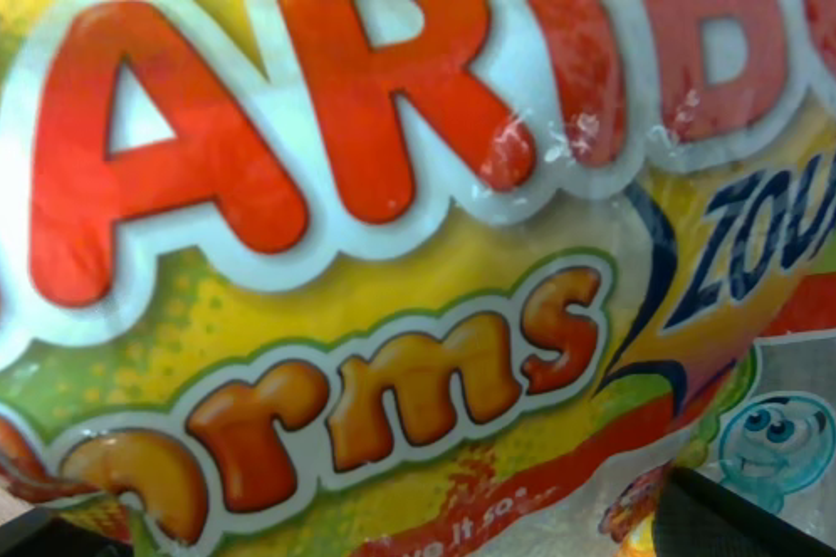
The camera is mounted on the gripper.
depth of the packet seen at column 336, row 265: 5 cm
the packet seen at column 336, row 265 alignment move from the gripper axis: left 0 cm, up 5 cm
